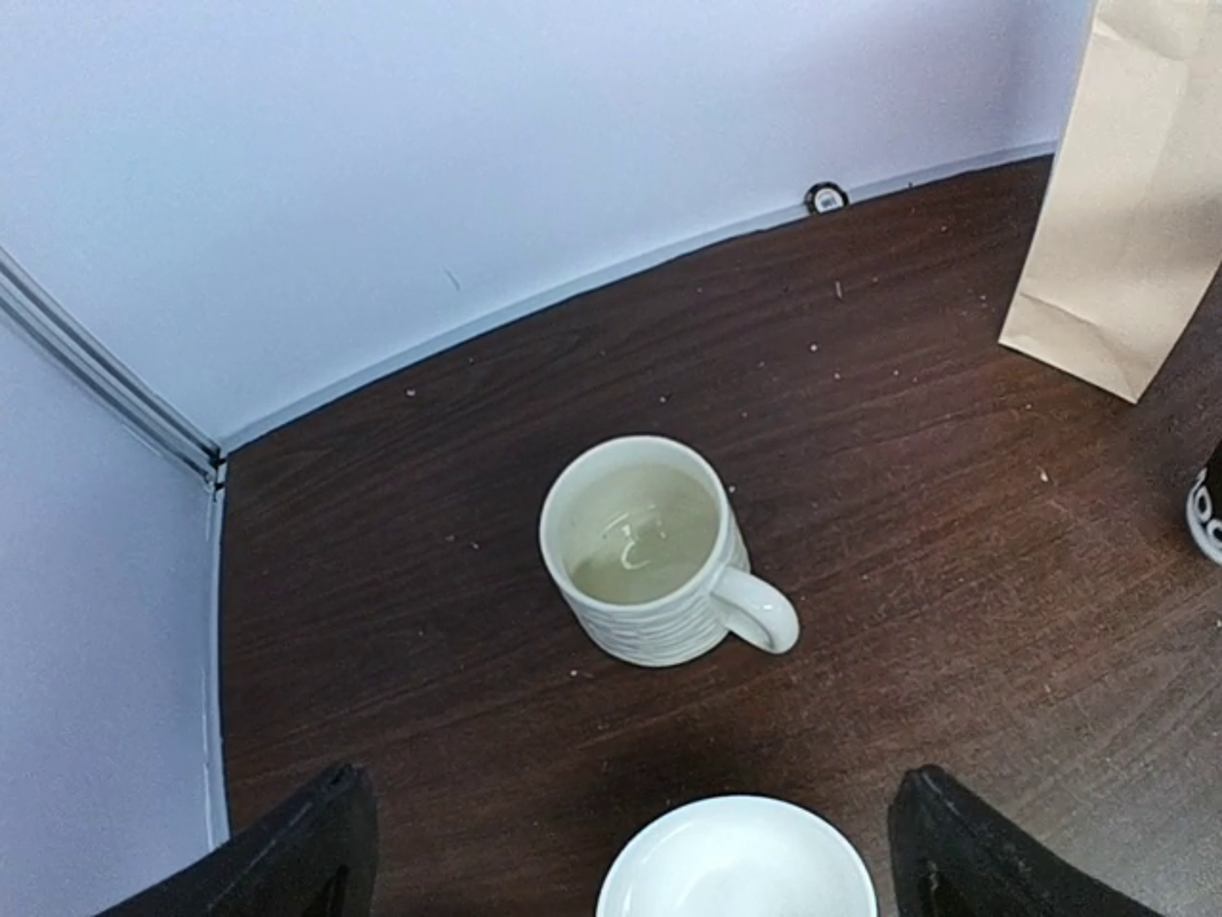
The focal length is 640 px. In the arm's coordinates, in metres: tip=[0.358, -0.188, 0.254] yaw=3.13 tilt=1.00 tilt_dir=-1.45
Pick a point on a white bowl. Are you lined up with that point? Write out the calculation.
White bowl: pixel (736, 870)
Spot straight below the gripper: (724, 828)
Gap right in the picture ≈ 0.003 m
Gap up in the picture ≈ -0.021 m
Picture right, in the arm's axes = (cos(yaw), sin(yaw)) = (cos(3.13), sin(3.13)) = (-1.000, 0.012)
Picture up, in the arm's axes = (-sin(yaw), cos(yaw)) = (-0.012, -1.000)
Move = gap right × picture right + gap up × picture up = 0.003 × (-1.000, 0.012) + (-0.021) × (-0.012, -1.000) = (-0.003, 0.021) m
New position = tip + move = (0.358, -0.188) + (-0.003, 0.021) = (0.355, -0.167) m
Distance to move = √((-0.003)² + 0.021²) = 0.021 m
Lined up (within 0.02 m)? 0.021 ≥ 0.02, so no
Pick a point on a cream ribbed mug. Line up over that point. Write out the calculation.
Cream ribbed mug: pixel (640, 554)
Spot straight below the gripper: (724, 828)
Gap right in the picture ≈ -0.043 m
Gap up in the picture ≈ 0.153 m
Picture right, in the arm's axes = (cos(yaw), sin(yaw)) = (cos(3.13), sin(3.13)) = (-1.000, 0.012)
Picture up, in the arm's axes = (-sin(yaw), cos(yaw)) = (-0.012, -1.000)
Move = gap right × picture right + gap up × picture up = -0.043 × (-1.000, 0.012) + 0.153 × (-0.012, -1.000) = (0.041, -0.154) m
New position = tip + move = (0.358, -0.188) + (0.041, -0.154) = (0.399, -0.342) m
Distance to move = √(0.041² + (-0.154)²) = 0.159 m
Lined up before the move (within 0.02 m)? 0.159 ≥ 0.02, so no
